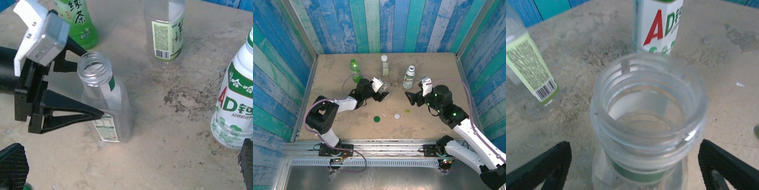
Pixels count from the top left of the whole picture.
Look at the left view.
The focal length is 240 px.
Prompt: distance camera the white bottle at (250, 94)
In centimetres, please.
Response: 25.1 centimetres or so.

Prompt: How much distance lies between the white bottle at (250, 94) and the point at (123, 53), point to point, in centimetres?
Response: 30.6 centimetres

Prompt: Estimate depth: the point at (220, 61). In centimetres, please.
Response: Approximately 45.6 centimetres.

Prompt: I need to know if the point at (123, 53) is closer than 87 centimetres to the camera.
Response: Yes.

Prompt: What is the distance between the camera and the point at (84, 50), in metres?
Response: Close to 0.325 metres.

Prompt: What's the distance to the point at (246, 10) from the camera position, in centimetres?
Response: Somewhere near 55.7 centimetres.

